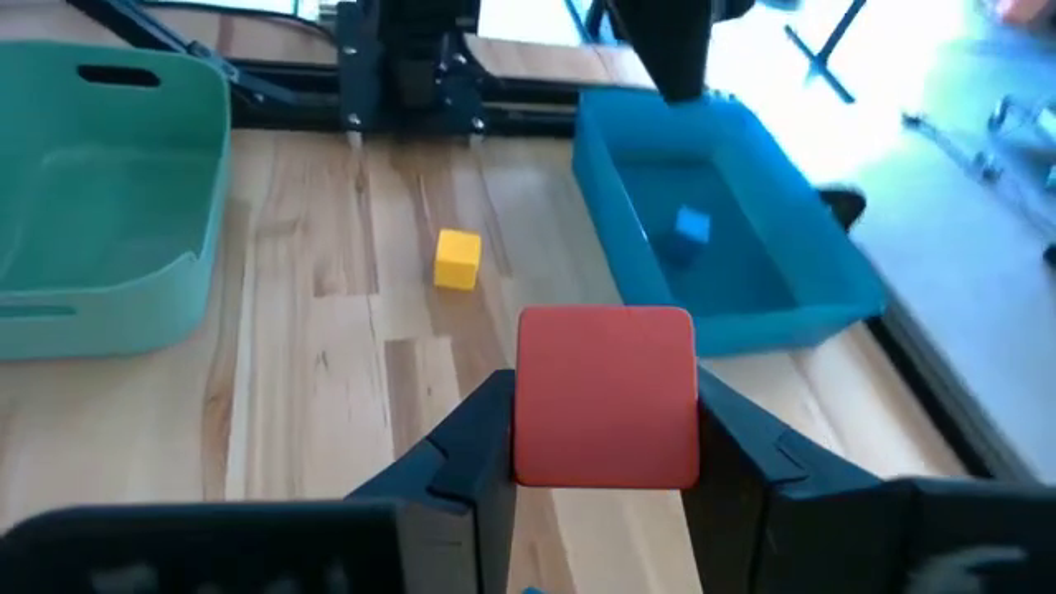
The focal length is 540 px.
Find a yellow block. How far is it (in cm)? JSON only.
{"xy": [456, 264], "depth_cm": 37.4}
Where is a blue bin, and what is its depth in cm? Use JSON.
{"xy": [779, 282], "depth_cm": 47.5}
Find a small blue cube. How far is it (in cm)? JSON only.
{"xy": [683, 241], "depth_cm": 44.5}
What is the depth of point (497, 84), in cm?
53.5
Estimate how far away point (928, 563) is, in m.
0.040
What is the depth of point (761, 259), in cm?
48.8
